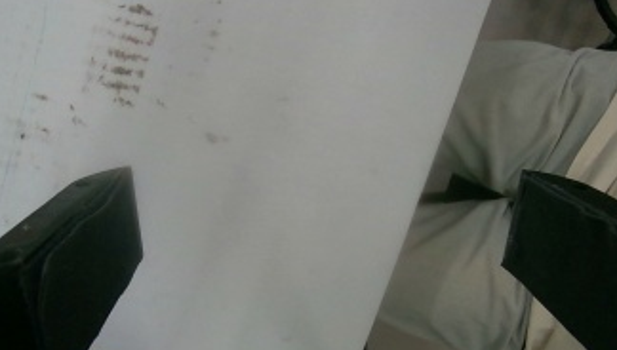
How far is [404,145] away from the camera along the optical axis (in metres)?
0.32

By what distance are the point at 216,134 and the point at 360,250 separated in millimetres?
140

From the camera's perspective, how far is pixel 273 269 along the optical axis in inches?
12.38

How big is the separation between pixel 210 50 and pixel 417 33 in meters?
0.15

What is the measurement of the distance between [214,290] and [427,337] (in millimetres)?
303

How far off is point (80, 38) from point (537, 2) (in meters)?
1.05

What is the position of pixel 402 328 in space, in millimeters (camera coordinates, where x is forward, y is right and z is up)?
(490, 109, -179)

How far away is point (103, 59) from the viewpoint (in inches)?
11.27

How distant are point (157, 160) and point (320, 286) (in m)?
0.16

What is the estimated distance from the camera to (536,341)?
450 mm

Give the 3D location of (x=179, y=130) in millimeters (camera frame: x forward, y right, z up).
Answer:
(297, -94, 33)

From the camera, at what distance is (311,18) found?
299 mm

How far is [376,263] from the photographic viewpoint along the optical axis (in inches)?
12.69

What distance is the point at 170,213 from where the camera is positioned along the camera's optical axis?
0.991 feet

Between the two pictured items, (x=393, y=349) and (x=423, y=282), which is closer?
(x=423, y=282)

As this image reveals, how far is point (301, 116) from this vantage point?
305 mm

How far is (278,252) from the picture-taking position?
0.31m

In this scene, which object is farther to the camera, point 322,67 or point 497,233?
point 497,233

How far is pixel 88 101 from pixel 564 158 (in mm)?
457

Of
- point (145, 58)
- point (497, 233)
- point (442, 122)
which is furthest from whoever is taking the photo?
point (497, 233)

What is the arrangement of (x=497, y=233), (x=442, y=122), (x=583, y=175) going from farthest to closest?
1. (x=497, y=233)
2. (x=583, y=175)
3. (x=442, y=122)

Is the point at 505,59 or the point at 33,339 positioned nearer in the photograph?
the point at 33,339

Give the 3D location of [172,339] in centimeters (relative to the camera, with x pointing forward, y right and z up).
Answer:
(31.2, -10.5, -12.7)
